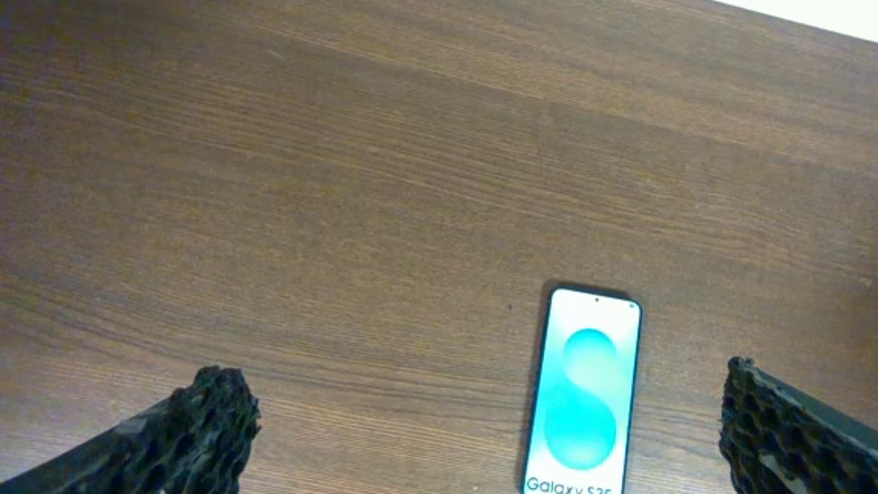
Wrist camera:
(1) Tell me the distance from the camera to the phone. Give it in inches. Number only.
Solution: 15.0
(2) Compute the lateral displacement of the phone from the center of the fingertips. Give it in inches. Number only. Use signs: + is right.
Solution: +2.9
